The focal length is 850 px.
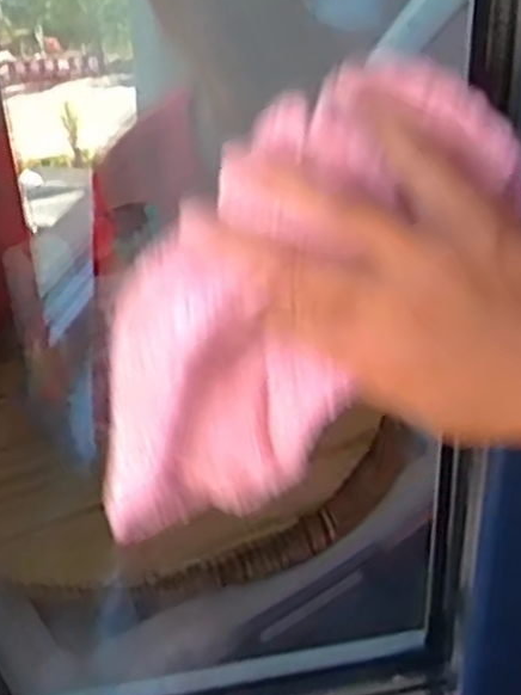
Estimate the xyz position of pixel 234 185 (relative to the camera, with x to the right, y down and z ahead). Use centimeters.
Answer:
(-0.9, -5.9, 30.3)

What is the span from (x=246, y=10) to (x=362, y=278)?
0.428 metres

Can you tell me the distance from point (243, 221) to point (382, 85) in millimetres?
70

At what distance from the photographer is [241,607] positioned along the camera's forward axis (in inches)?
31.50

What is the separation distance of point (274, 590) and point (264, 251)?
56.8 centimetres

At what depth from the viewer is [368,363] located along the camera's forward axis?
11.70 inches

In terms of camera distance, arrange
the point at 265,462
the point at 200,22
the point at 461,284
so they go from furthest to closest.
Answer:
the point at 200,22, the point at 265,462, the point at 461,284

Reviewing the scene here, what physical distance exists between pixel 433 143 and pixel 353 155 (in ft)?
0.100

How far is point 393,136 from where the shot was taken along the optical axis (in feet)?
0.963

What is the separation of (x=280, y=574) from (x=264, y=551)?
0.088ft

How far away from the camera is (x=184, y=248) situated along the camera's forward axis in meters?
0.314

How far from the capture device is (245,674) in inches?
21.82

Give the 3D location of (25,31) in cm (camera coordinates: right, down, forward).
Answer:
(-21.9, -29.5, 76.6)

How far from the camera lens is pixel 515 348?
277mm

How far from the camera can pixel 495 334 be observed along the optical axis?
27.8 centimetres

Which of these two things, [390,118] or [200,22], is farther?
[200,22]

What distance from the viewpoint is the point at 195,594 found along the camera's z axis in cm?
77.8

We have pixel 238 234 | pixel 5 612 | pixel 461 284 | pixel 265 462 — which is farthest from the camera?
pixel 5 612

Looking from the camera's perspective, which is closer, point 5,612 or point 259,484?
point 259,484

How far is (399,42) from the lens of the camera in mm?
424

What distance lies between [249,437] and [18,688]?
1.760 ft

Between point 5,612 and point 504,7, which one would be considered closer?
point 504,7

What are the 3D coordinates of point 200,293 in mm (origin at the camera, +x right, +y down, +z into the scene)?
(-22, -20, 310)
